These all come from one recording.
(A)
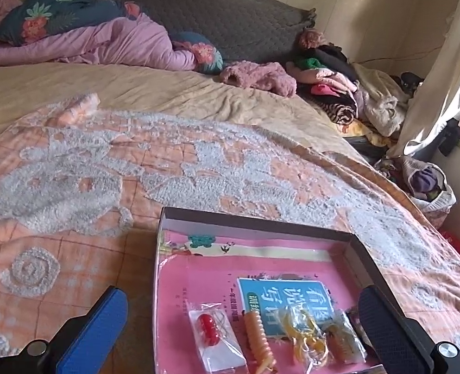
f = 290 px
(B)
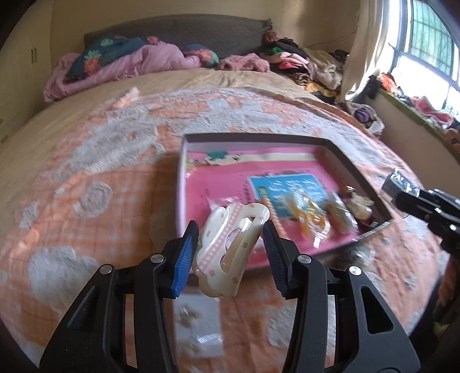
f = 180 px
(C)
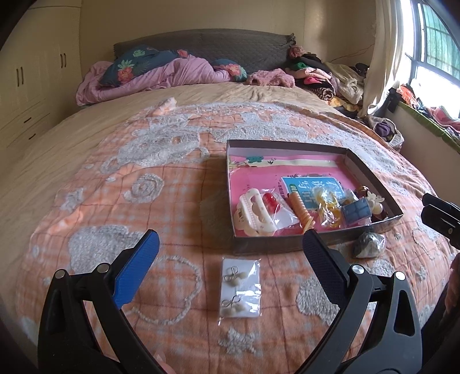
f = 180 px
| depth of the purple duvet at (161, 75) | 43.8in |
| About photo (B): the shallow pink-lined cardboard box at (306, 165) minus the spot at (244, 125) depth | -3.7in |
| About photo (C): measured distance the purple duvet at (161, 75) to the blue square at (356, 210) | 56.9in |
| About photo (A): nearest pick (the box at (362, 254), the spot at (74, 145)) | the box at (362, 254) |
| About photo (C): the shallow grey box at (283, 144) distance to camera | 14.0in |
